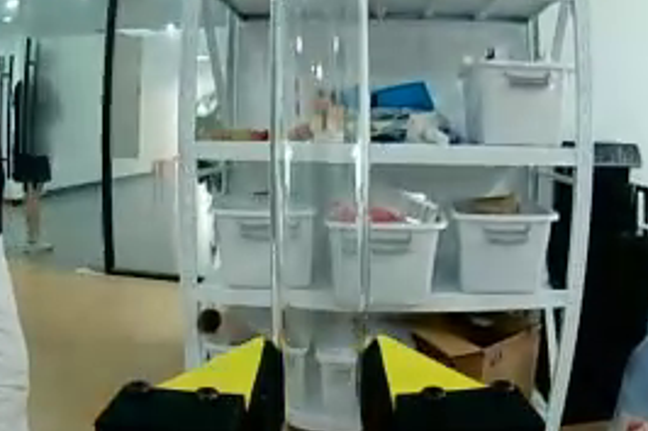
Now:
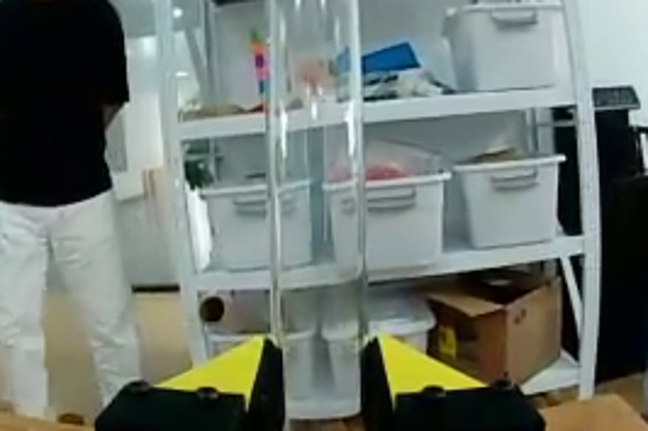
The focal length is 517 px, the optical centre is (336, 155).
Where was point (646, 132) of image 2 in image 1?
[644, 191]
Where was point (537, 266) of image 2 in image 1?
[520, 313]
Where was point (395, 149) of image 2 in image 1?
[398, 194]
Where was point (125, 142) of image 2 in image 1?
[139, 134]
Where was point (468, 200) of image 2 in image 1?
[462, 248]
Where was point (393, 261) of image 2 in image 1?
[384, 298]
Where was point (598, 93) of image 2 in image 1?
[600, 149]
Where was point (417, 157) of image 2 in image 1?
[418, 203]
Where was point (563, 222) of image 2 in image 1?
[550, 275]
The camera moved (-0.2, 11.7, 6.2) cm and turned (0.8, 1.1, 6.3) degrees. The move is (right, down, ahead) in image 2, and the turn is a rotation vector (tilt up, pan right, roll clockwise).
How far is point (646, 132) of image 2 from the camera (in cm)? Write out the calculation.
Match in image 1: (644, 191)
Lens distortion: too large to triangulate
Depth by eye ≈ 158.5 cm
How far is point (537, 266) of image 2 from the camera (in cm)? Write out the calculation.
Match in image 1: (520, 313)
Lens distortion: too large to triangulate
Depth by eye ≈ 152.8 cm
